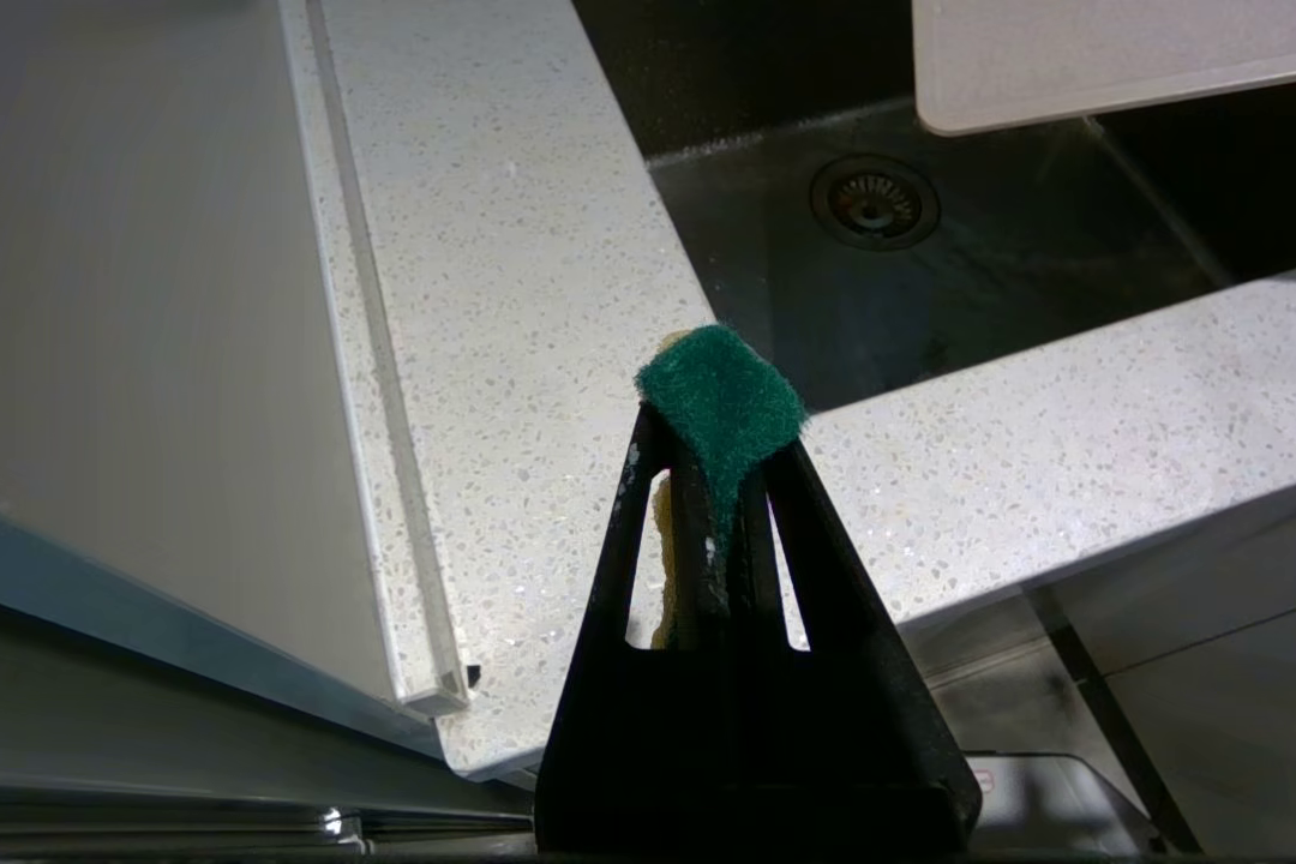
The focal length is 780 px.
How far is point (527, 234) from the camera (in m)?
0.413
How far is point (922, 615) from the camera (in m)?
0.306
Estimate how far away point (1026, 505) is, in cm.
32.7
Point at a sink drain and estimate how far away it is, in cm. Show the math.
Pixel: (873, 196)
Edges: (811, 202), (936, 202)
Size in pixels = 936 - 811 = 125 px
Real size ≈ 11.5 cm
Distance from the camera = focal length × real size / size in pixels = 780 × 11.5 / 125 = 71.8 cm
